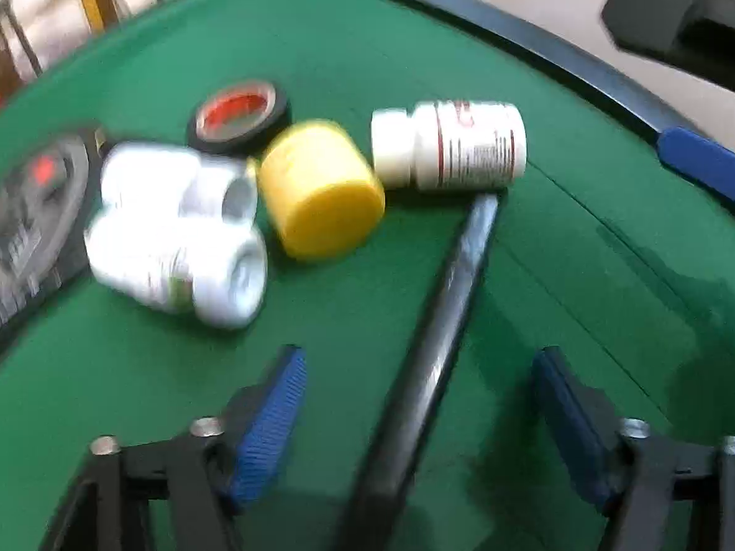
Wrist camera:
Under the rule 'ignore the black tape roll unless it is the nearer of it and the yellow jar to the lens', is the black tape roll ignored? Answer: yes
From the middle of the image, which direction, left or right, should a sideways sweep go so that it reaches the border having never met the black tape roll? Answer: right
